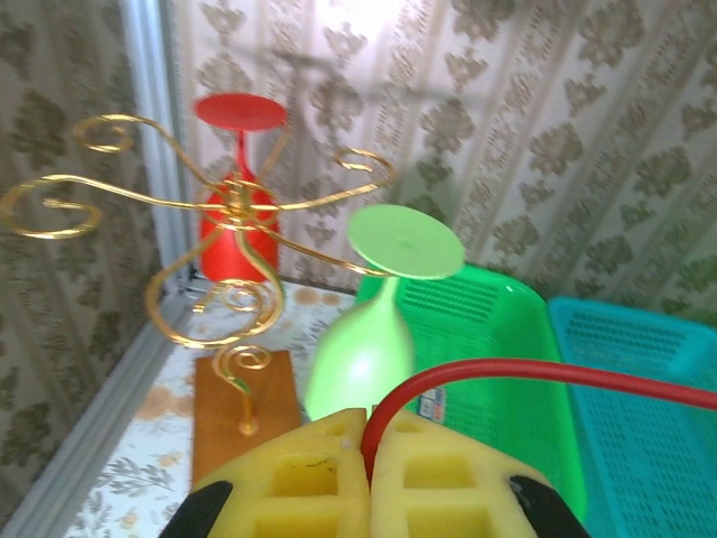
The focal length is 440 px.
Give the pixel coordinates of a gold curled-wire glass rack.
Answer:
(239, 202)

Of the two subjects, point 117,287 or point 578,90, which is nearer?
point 578,90

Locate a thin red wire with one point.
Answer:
(504,369)

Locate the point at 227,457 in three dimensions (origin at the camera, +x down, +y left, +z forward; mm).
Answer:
(200, 143, 461)

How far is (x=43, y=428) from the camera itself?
472mm

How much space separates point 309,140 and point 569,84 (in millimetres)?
322

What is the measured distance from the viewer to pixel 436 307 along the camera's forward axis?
0.69 m

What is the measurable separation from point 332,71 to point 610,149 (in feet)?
1.17

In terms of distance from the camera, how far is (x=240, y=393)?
519 millimetres

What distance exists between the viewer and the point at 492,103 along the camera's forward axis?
0.52 m

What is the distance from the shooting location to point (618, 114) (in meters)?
0.52

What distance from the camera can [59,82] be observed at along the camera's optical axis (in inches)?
15.67

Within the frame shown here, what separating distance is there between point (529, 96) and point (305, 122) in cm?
27.7

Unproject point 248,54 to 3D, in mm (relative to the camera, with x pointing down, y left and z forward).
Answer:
(-258, 137, 519)

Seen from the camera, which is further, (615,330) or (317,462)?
(615,330)

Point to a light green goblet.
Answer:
[359, 359]

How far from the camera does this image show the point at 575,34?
468 mm

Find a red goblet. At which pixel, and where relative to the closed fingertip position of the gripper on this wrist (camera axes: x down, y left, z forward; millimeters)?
[238, 109], offset (-168, 105, 268)

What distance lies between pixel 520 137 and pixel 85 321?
57.3 centimetres

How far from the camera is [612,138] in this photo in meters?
0.53

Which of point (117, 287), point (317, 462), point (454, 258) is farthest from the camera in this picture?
point (117, 287)
